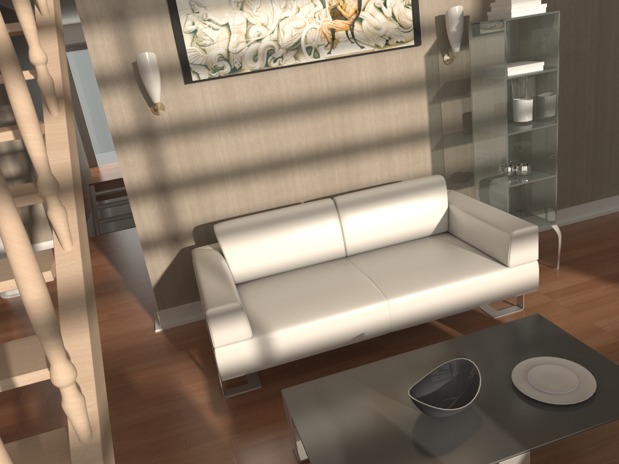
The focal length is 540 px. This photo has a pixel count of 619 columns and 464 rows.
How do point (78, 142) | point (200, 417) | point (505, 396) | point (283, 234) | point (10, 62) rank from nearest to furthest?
1. point (10, 62)
2. point (505, 396)
3. point (200, 417)
4. point (283, 234)
5. point (78, 142)

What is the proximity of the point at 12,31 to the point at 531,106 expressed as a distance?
110 inches

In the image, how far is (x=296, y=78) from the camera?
10.9 ft

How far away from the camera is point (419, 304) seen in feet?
8.99

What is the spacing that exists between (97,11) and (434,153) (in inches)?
90.1

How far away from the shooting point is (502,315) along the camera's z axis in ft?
10.2

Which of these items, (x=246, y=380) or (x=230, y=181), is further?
(x=230, y=181)

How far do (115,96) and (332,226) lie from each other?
1.46 metres

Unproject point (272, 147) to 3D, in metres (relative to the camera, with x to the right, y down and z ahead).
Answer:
(-0.23, -0.54, 3.43)

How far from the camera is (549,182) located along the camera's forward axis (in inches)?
134

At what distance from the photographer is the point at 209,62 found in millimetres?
3155

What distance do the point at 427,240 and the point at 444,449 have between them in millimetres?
1643

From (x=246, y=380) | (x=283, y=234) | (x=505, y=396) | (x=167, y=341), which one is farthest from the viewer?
(x=167, y=341)

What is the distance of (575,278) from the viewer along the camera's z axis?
3396 millimetres

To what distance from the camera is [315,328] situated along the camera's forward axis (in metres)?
2.61

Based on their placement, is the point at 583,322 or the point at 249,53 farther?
the point at 249,53

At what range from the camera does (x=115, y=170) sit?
9.08m

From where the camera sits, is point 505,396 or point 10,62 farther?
point 505,396

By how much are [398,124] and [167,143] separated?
4.99 feet

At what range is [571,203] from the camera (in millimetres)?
4221

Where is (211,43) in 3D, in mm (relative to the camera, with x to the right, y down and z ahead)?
(-573, -1098, 3127)

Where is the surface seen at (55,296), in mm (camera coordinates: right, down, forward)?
(-2051, 520, 4326)

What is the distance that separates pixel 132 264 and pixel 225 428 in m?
2.59
